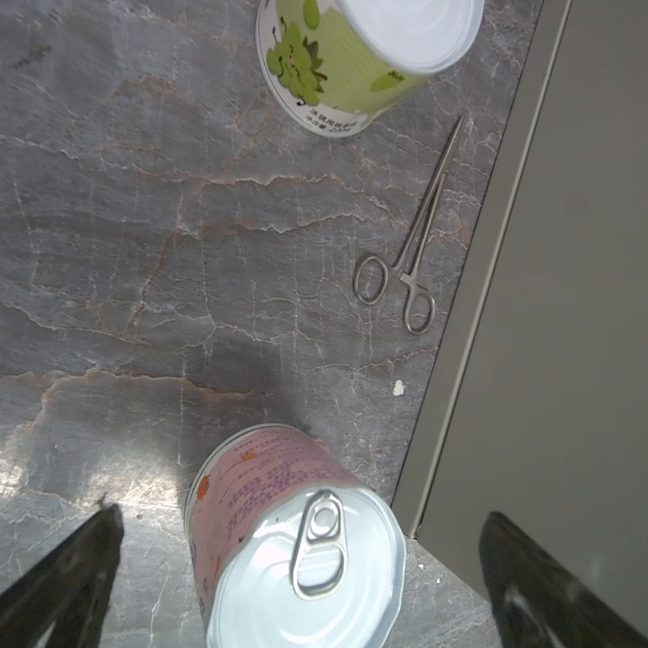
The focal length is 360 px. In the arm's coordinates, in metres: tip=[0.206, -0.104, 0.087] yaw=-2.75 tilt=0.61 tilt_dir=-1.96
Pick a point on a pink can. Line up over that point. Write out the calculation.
Pink can: at (250, 482)
Spot straight below the gripper: (216, 428)
Offset right in the picture ~ 0.002 m
Offset up in the picture ~ -0.007 m
Picture right, in the arm's axes = (cos(yaw), sin(yaw)) = (cos(-2.75), sin(-2.75)) = (-0.924, -0.382)
Picture up, in the arm's axes = (-sin(yaw), cos(yaw)) = (0.382, -0.924)
Move = offset right * picture right + offset up * picture up = 0.002 * (-0.924, -0.382) + (-0.007) * (0.382, -0.924) = (-0.005, 0.006) m
Goal = tip + move = (0.206, -0.104) + (-0.005, 0.006) = (0.201, -0.098) m
Length of the move = sqrt((-0.005)**2 + 0.006**2) = 0.008 m
Lined up to begin with (within 0.02 m)? 0.008 < 0.02, so yes
